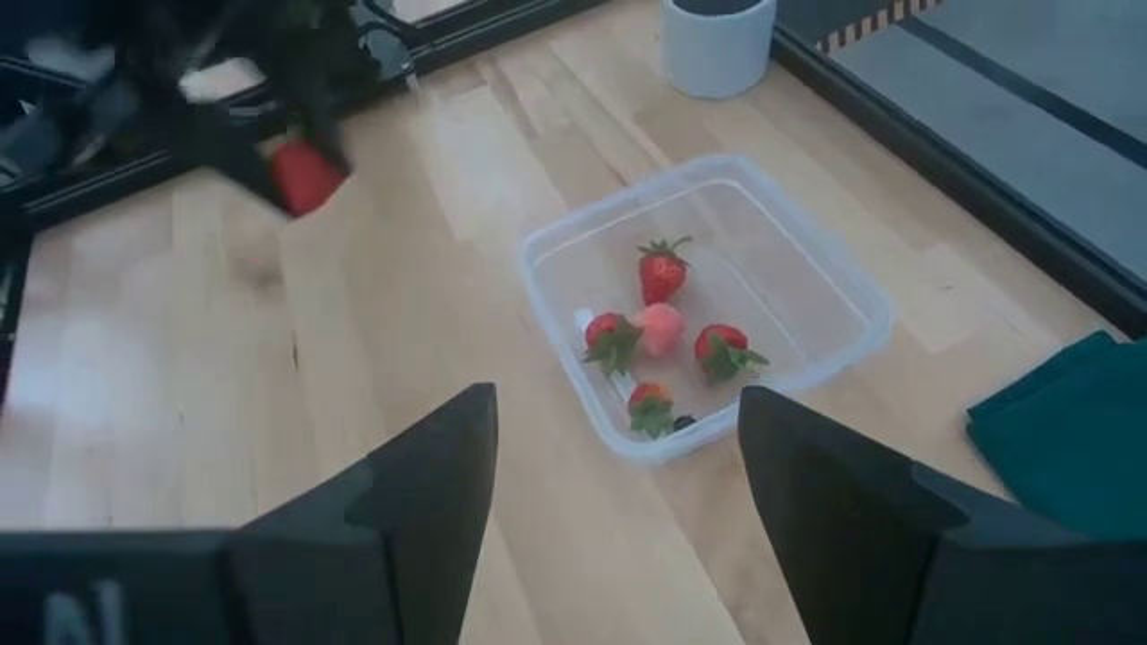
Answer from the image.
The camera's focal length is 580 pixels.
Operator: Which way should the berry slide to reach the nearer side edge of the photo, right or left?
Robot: left
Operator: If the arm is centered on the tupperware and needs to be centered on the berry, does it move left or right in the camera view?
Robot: left
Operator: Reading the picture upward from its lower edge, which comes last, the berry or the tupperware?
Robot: the berry
